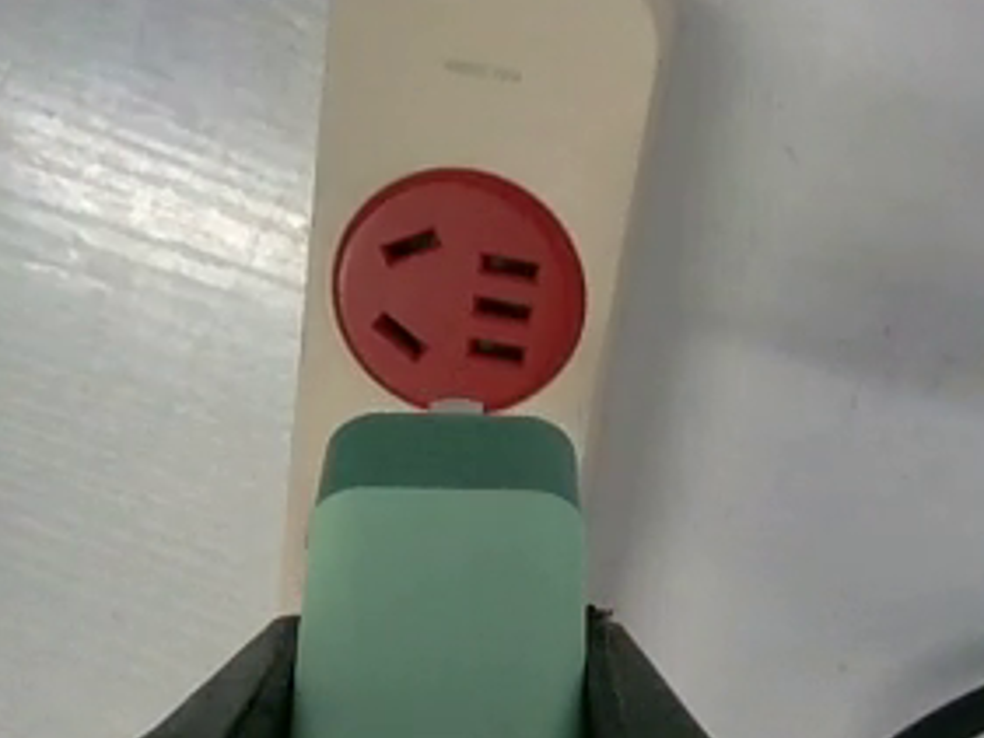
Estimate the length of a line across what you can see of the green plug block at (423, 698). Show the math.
Physical span ≈ 2.4 cm
Edge pixels: (296, 697), (583, 701)
Span in pixels = √((583 − 296)² + (701 − 697)²) = 287 px
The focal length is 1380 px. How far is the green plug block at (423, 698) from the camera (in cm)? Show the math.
Distance from the camera = focal length × physical span / span in pixels = 1380 × 2.4 / 287 = 11.5 cm
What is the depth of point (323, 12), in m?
0.215
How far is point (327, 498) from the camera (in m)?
0.134
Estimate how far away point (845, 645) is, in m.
0.245
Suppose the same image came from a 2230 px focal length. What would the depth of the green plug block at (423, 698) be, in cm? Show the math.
Distance from the camera = focal length × physical span / span in pixels = 2230 × 2.4 / 287 = 18.6 cm
